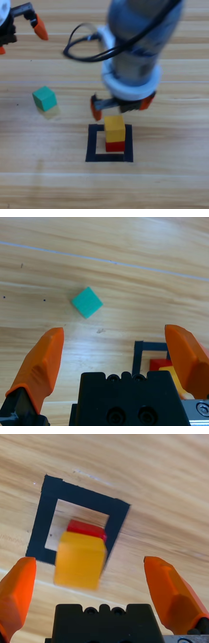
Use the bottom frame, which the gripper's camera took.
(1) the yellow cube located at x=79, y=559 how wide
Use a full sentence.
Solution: A gripper closing on the yellow cube located at x=79, y=559 needs an opening of about 1.5 inches.
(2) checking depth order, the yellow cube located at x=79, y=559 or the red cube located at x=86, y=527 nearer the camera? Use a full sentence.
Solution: Measured from the camera, the closer of the yellow cube located at x=79, y=559 and the red cube located at x=86, y=527 is the yellow cube.
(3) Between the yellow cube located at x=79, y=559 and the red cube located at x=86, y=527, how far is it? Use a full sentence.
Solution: The straight-line distance between the red cube located at x=86, y=527 and the yellow cube located at x=79, y=559 is 2.4 inches.
